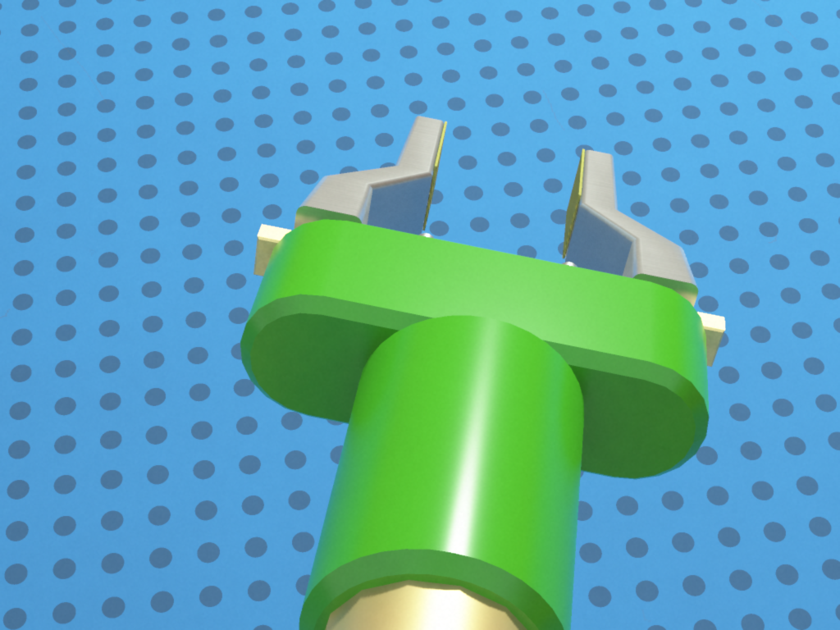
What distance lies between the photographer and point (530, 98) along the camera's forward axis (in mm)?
813

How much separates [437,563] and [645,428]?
0.283ft

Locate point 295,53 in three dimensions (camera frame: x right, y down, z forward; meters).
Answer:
(-0.068, -0.144, 0.830)

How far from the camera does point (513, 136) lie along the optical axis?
0.798m

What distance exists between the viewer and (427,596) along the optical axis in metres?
0.258

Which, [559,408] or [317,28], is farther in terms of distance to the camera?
[317,28]

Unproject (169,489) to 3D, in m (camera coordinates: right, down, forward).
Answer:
(-0.112, 0.078, 0.676)

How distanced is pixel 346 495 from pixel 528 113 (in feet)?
1.795

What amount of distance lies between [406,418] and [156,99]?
0.554m

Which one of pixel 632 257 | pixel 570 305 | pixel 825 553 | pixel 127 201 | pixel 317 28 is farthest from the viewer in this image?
pixel 317 28

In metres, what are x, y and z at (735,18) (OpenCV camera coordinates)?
(0.178, -0.167, 0.850)

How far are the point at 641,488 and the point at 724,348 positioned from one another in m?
0.089

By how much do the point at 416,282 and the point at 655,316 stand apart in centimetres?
5.4

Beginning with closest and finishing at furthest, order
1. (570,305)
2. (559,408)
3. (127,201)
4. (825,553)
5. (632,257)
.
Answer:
(559,408) → (570,305) → (632,257) → (825,553) → (127,201)

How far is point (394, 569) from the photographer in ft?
0.855

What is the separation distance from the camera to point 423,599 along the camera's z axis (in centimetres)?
25.7

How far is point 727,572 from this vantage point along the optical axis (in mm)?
655

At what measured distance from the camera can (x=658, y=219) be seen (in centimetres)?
76.7

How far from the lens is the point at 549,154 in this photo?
79.1 cm

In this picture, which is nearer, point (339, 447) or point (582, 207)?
point (582, 207)

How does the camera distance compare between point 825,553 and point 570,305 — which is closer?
point 570,305

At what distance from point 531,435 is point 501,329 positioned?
0.029 meters

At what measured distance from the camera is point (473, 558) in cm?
26.0
